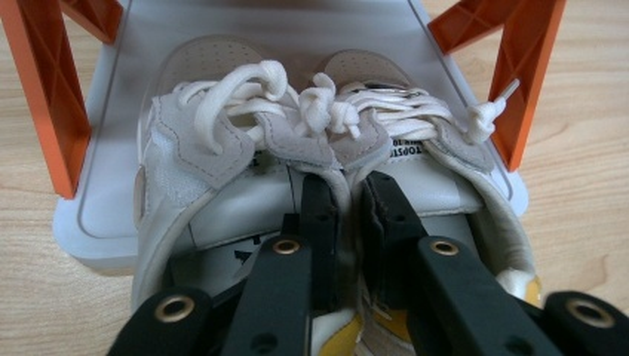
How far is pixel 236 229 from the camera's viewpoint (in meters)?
0.094

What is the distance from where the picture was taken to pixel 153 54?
0.204 m

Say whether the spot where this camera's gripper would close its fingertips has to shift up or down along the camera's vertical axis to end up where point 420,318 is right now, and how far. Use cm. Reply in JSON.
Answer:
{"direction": "down", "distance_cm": 2.2}

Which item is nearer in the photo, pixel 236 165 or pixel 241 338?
pixel 241 338

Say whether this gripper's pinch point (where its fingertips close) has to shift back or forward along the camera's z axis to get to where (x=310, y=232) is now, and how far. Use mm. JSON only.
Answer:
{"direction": "back", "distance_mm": 38}

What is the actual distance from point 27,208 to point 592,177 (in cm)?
33.0

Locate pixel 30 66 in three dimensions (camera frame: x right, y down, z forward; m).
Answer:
(-0.108, -0.043, 0.122)

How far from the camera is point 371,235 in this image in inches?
3.23

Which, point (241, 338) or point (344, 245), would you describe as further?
point (344, 245)

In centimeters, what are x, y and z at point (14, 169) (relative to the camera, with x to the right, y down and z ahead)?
(-14.9, -0.4, 15.9)

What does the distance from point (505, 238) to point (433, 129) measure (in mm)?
45

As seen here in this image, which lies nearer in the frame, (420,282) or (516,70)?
(420,282)

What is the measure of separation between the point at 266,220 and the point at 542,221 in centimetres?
17.8

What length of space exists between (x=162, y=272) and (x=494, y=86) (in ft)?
0.672

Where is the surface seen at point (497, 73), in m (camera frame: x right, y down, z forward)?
(0.111, -0.064, 0.194)

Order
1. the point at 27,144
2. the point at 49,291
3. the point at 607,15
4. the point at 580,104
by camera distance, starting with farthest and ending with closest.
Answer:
the point at 607,15, the point at 580,104, the point at 27,144, the point at 49,291

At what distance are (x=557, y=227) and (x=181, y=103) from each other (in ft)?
0.697

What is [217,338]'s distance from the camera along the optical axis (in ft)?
0.191

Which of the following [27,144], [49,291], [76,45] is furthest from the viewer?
[76,45]

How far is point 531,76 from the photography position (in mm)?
172

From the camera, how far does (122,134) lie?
0.169 m

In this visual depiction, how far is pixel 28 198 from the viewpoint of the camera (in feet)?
0.501

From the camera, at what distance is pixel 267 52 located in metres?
0.221

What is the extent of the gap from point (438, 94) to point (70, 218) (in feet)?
0.731

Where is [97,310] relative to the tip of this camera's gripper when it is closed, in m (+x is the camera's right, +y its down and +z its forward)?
(-0.100, 0.048, 0.020)

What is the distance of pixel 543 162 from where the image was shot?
0.711 feet

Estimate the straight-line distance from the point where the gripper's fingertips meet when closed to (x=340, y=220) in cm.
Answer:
2.3
